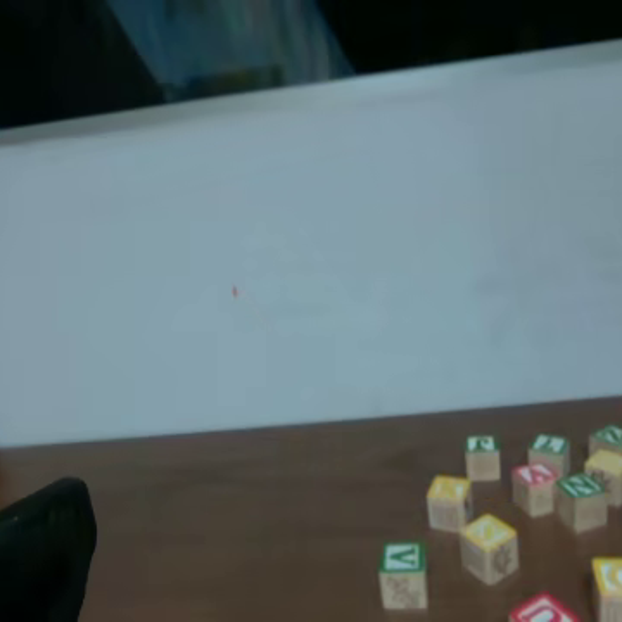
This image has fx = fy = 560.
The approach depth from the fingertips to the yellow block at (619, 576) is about 6.6 in.
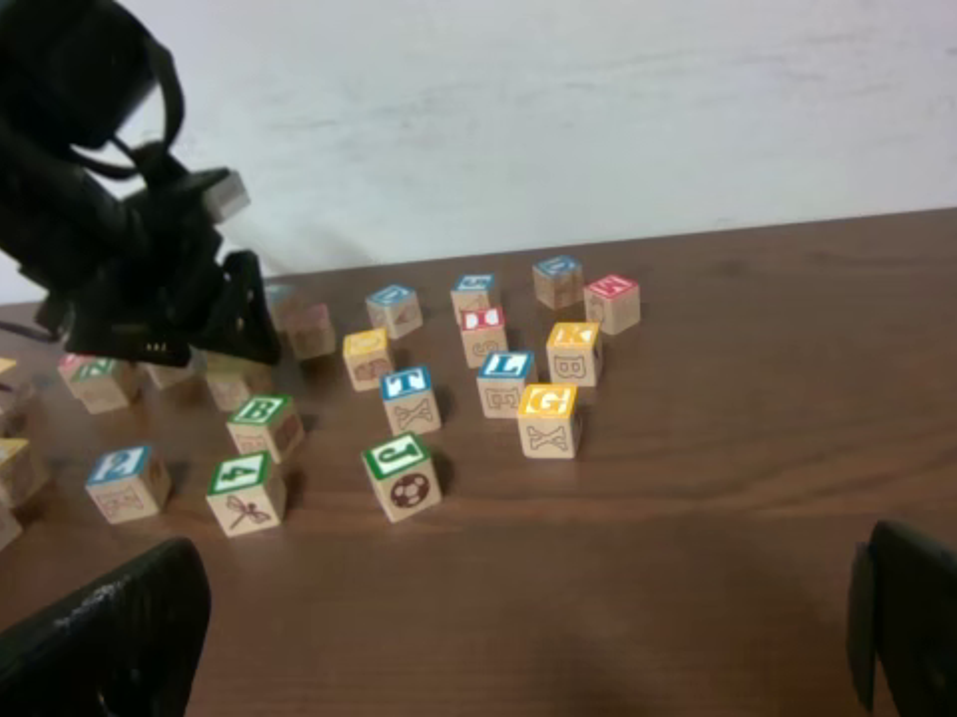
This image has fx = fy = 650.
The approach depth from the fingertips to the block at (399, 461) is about 8.1 in.
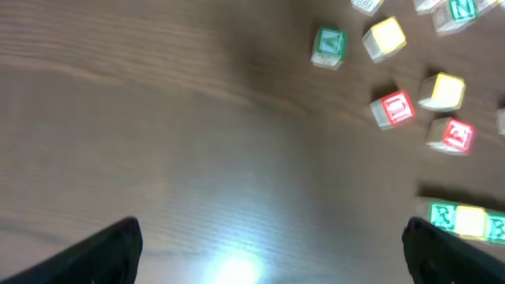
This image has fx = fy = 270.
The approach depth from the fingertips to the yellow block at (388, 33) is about 9.7 in.
